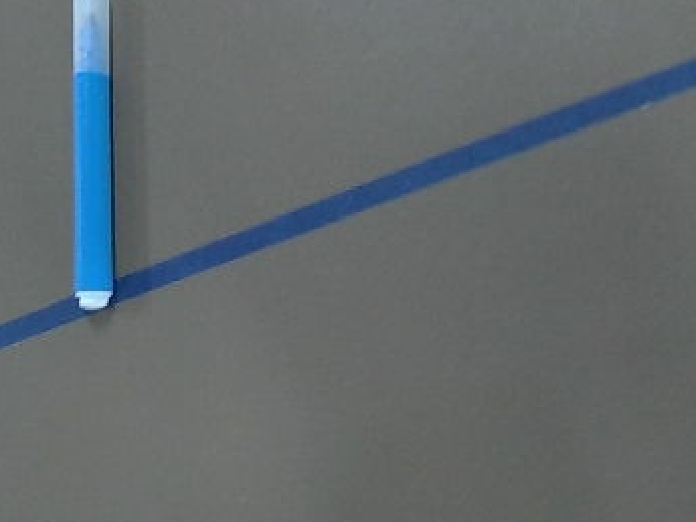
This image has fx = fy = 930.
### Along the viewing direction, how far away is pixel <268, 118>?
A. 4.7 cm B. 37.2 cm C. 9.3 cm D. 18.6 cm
B. 37.2 cm

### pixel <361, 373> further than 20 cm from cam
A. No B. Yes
B. Yes

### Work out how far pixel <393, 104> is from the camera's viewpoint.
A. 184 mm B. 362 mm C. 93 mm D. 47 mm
B. 362 mm

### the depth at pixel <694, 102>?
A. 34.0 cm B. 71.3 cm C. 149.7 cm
A. 34.0 cm

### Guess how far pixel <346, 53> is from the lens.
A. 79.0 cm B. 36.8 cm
B. 36.8 cm

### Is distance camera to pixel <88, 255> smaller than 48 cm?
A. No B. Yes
B. Yes

